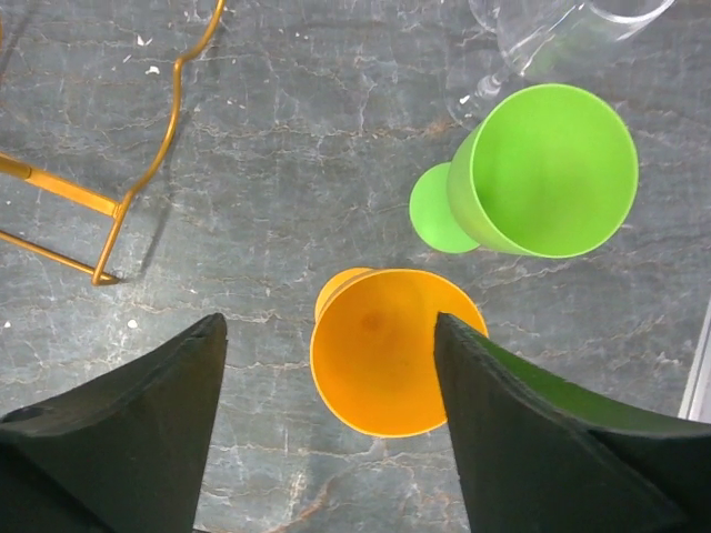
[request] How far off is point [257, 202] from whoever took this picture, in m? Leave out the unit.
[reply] 0.383
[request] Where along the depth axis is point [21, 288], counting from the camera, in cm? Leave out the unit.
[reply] 36.6
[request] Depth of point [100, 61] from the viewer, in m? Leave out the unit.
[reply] 0.369
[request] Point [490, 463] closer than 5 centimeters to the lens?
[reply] No.
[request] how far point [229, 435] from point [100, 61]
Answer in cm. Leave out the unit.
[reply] 31.7
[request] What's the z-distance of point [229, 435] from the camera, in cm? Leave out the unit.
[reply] 38.4
